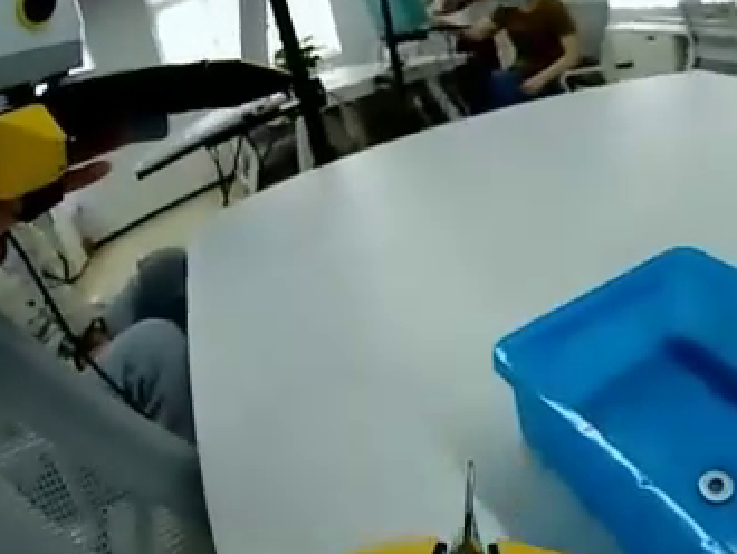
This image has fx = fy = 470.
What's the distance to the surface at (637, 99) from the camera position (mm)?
666 millimeters
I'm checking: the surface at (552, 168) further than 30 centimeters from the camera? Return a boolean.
True
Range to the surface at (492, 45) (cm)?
204.6 centimeters
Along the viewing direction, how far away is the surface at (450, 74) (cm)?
218.1 centimeters
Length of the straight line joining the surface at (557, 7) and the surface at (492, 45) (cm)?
39.3 centimeters
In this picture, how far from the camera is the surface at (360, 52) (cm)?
405.8 centimeters
